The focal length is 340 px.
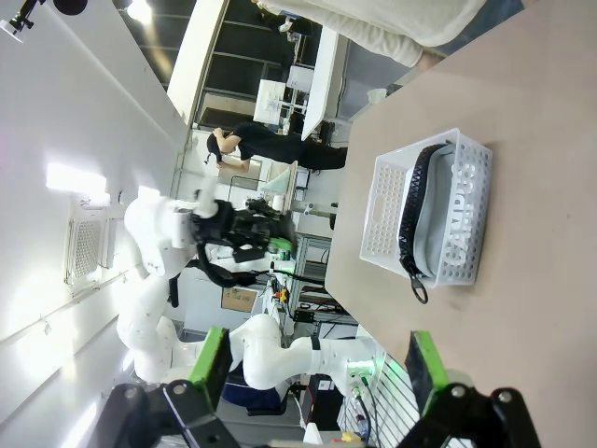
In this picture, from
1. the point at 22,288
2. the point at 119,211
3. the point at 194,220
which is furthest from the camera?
the point at 119,211

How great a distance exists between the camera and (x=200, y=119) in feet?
18.36

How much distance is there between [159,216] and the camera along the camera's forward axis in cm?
61.3

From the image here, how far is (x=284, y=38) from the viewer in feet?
18.00

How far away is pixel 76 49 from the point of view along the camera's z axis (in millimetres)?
1674

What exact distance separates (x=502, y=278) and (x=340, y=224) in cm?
73.6

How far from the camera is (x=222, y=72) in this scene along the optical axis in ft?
17.96

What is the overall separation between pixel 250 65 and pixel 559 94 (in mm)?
6068

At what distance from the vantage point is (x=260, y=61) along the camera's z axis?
5.54 m

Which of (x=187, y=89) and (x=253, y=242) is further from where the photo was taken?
(x=187, y=89)

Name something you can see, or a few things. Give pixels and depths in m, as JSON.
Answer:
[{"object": "grey pouch", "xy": [434, 208], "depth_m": 0.443}]

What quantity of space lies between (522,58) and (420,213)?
27.5 centimetres

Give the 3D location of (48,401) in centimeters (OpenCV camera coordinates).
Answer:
(-204.1, 138.4, 193.9)

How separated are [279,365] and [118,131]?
2838 millimetres

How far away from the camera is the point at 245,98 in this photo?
222.88 inches

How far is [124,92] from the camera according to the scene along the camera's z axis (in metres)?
2.64

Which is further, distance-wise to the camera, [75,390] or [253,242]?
[75,390]

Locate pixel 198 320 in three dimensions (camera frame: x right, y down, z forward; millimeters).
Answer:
(-1604, 1416, 5081)
